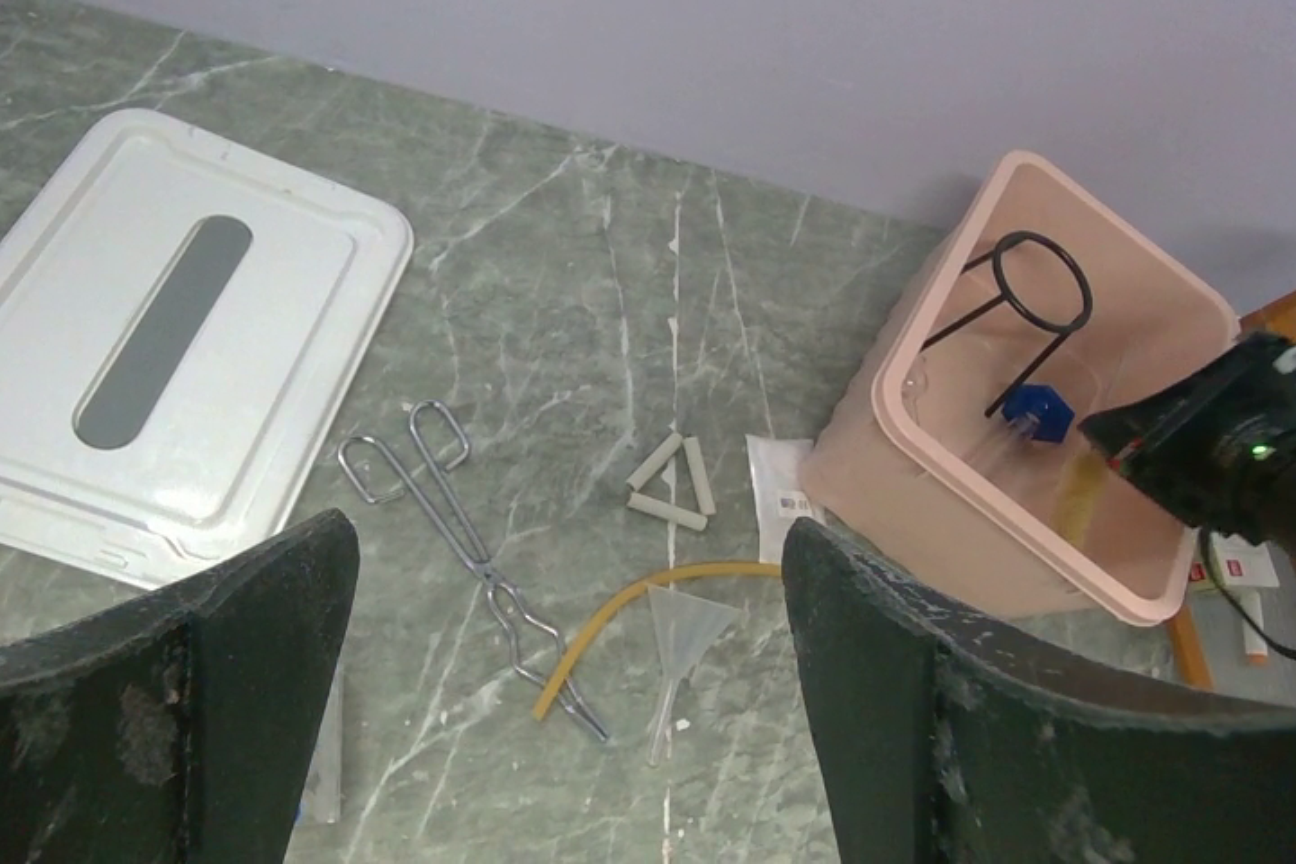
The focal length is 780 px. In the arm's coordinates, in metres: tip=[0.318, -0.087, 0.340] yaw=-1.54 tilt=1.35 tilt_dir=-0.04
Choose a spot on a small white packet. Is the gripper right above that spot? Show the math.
Small white packet: pixel (778, 458)
Spot straight below the gripper: (411, 711)
Error right in the image ≈ 0.241 m
Error up in the image ≈ 0.184 m
Image right, in the arm's axes = (cos(yaw), sin(yaw)) = (cos(-1.54), sin(-1.54)) = (0.031, -1.000)
Image up, in the arm's axes = (-sin(yaw), cos(yaw)) = (1.000, 0.031)
Move = error right × image right + error up × image up = 0.241 × (0.031, -1.000) + 0.184 × (1.000, 0.031) = (0.191, -0.235) m
Goal = tip + move = (0.318, -0.087) + (0.191, -0.235) = (0.509, -0.322) m
Length of the move = √(0.191² + (-0.235)²) = 0.303 m
Lined up (within 0.02 m)? 0.303 ≥ 0.02, so no
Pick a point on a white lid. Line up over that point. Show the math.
White lid: pixel (94, 346)
Spot straight below the gripper: (411, 711)
Error right in the image ≈ -0.203 m
Error up in the image ≈ 0.190 m
Image right, in the arm's axes = (cos(yaw), sin(yaw)) = (cos(-1.54), sin(-1.54)) = (0.031, -1.000)
Image up, in the arm's axes = (-sin(yaw), cos(yaw)) = (1.000, 0.031)
Move = error right × image right + error up × image up = -0.203 × (0.031, -1.000) + 0.190 × (1.000, 0.031) = (0.184, 0.209) m
Goal = tip + move = (0.318, -0.087) + (0.184, 0.209) = (0.502, 0.122) m
Length of the move = √(0.184² + 0.209²) = 0.278 m
Already lined up (within 0.02 m)? 0.278 ≥ 0.02, so no
